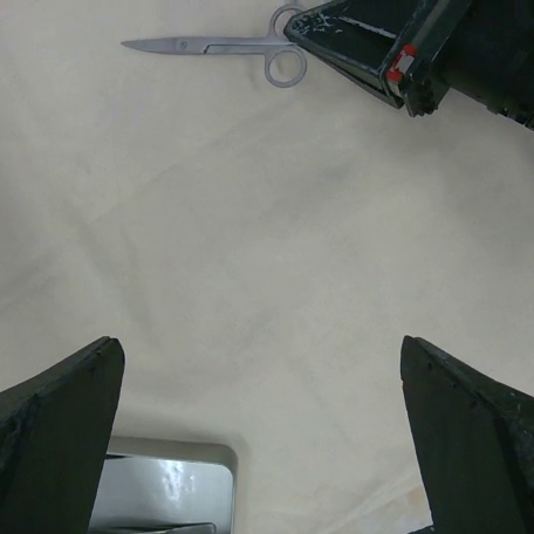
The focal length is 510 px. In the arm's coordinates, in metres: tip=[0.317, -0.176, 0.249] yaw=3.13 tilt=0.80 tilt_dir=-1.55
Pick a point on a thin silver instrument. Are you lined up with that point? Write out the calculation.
Thin silver instrument: at (271, 46)
Where the gripper would land, going straight down: (269, 287)
Gap right in the picture ≈ 0.000 m
Gap up in the picture ≈ 0.171 m
Picture right, in the arm's axes = (cos(yaw), sin(yaw)) = (cos(3.13), sin(3.13)) = (-1.000, 0.012)
Picture up, in the arm's axes = (-sin(yaw), cos(yaw)) = (-0.012, -1.000)
Move = gap right × picture right + gap up × picture up = 0.000 × (-1.000, 0.012) + 0.171 × (-0.012, -1.000) = (-0.002, -0.171) m
New position = tip + move = (0.317, -0.176) + (-0.002, -0.171) = (0.315, -0.347) m
Distance to move = √((-0.002)² + (-0.171)²) = 0.171 m
Lined up (within 0.02 m)? 0.171 ≥ 0.02, so no
